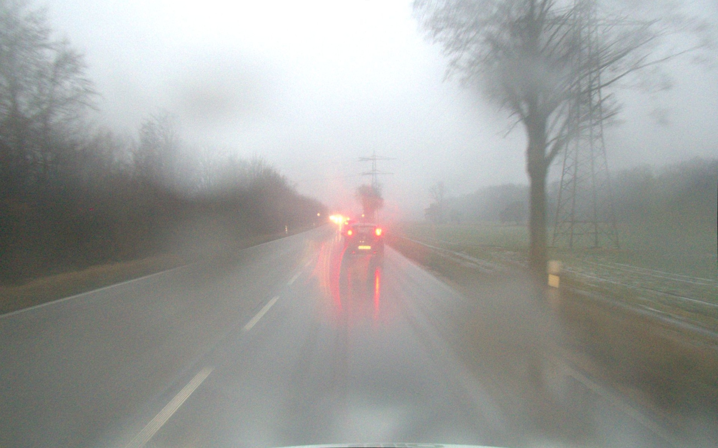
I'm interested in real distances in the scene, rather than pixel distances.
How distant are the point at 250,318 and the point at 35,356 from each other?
322cm

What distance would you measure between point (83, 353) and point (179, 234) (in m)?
28.7

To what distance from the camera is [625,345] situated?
7.51m

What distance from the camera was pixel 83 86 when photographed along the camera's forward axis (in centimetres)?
2876

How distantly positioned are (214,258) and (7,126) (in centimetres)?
830

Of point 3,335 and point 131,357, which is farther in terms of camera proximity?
point 3,335

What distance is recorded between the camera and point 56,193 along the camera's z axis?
2339cm

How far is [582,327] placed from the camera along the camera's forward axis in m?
8.77

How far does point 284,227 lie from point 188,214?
76.6 ft

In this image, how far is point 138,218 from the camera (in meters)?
28.3

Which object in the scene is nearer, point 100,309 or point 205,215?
point 100,309

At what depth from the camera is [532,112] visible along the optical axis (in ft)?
56.4

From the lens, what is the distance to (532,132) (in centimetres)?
1721

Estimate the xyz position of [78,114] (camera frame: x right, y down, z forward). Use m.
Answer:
(-14.44, -5.12, 30.45)

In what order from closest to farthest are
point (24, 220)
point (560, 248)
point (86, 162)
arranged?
point (560, 248) < point (24, 220) < point (86, 162)

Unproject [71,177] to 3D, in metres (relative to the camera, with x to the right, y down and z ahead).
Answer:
(-11.53, -1.59, 23.75)

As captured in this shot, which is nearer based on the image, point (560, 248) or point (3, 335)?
point (3, 335)

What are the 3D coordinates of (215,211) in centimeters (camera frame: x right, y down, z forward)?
(-1070, -59, 4320)

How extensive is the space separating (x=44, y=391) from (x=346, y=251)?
60.0 feet

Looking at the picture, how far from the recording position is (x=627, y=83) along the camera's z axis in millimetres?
18414

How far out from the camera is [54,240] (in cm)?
2227

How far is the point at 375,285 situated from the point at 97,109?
53.2 feet

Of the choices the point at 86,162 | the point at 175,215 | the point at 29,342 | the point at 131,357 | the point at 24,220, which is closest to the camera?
the point at 131,357
